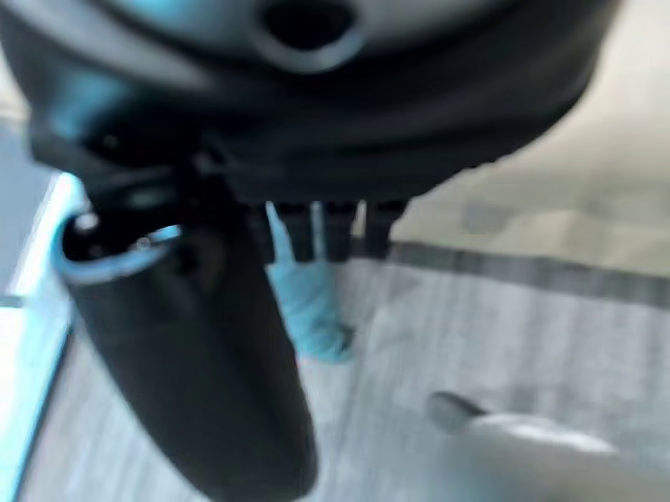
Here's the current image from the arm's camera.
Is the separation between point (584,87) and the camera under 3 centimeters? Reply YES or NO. NO
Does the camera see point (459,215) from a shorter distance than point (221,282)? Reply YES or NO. NO
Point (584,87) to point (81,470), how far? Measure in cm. ~116.3 centimeters
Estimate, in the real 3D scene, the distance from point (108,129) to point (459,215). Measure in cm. ~32.5 centimeters
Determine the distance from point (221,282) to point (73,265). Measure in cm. ~2.4 centimeters
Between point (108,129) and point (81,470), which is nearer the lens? point (108,129)
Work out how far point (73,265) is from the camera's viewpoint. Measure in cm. ~5.4 centimeters
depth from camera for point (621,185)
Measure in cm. ~21.1 centimeters
